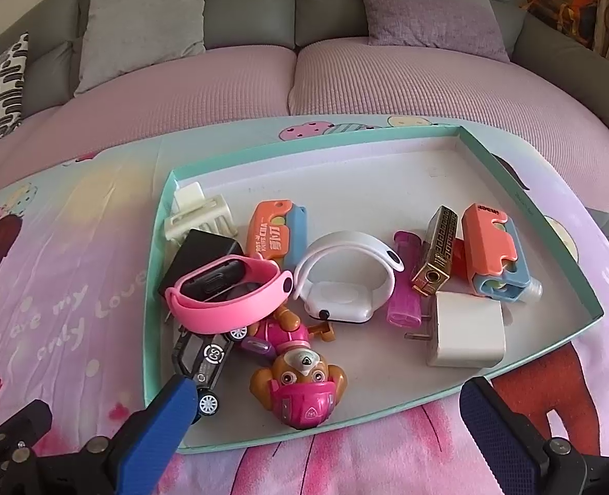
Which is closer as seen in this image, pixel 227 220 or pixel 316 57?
pixel 227 220

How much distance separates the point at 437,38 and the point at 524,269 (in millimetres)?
755

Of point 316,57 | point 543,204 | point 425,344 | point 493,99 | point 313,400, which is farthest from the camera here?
point 316,57

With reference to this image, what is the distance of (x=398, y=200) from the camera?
256 mm

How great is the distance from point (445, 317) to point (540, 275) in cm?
11.3

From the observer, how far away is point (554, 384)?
14.4 cm

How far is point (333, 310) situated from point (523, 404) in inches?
5.24

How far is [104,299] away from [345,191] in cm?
22.1

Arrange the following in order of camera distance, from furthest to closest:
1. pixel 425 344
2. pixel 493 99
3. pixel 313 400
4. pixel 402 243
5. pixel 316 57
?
pixel 316 57 > pixel 493 99 > pixel 402 243 > pixel 425 344 > pixel 313 400

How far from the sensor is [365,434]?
14.7cm

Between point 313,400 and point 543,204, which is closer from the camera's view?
point 313,400

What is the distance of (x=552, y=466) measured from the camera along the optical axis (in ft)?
0.15

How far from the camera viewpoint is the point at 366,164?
29.0cm

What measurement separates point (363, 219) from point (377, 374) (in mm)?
122

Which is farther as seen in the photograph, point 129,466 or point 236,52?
point 236,52

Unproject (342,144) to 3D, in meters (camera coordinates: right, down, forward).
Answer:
(0.034, -0.097, 0.287)

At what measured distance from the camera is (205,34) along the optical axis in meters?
0.72

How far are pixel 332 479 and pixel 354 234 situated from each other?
0.445 ft

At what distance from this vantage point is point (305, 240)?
21.7cm

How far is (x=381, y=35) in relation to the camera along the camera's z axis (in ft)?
2.07

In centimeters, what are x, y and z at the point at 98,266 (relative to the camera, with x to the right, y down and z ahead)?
(-18.7, 1.1, 24.4)

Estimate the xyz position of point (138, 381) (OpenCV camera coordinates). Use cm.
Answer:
(-11.2, 8.4, 17.5)

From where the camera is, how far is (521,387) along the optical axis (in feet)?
0.48
